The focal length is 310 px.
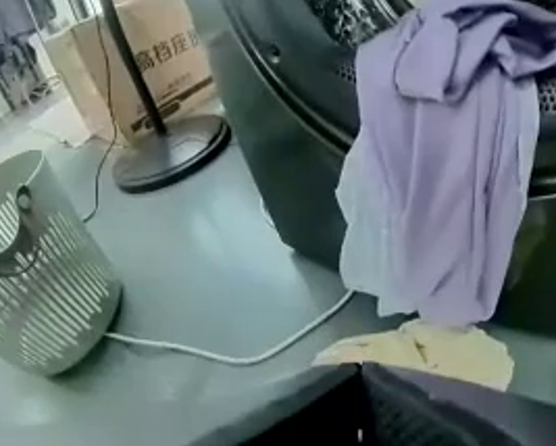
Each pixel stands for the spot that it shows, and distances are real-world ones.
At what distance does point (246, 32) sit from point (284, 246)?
1.307ft

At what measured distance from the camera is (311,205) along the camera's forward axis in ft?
1.43

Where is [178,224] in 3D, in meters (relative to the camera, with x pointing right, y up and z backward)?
(-0.239, -0.003, -0.764)

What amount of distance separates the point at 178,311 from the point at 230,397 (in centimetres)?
20.1

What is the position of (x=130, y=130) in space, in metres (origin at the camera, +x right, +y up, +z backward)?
(-0.548, 0.329, -1.124)

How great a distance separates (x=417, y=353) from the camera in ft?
1.10

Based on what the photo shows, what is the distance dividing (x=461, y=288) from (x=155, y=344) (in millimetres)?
507

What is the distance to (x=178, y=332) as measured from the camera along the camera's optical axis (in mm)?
553

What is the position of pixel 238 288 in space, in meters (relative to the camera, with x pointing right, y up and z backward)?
(-0.074, -0.119, -0.579)

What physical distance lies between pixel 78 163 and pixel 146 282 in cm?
88.0

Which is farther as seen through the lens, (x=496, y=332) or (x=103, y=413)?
(x=103, y=413)

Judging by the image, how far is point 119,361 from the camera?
0.55m

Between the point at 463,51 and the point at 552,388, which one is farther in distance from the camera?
the point at 552,388

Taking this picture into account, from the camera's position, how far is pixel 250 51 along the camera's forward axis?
31.8 cm

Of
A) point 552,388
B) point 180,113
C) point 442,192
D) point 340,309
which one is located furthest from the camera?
point 180,113

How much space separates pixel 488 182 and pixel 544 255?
0.12 m

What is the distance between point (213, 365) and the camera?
48.7 centimetres

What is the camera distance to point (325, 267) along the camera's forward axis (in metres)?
0.55

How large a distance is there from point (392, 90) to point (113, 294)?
2.012 ft

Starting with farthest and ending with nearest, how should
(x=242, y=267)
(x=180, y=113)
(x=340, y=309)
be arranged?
(x=180, y=113) > (x=242, y=267) > (x=340, y=309)

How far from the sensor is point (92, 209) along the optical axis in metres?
0.95

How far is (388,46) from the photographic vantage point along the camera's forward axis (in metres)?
0.25

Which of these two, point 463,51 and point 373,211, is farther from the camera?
point 373,211
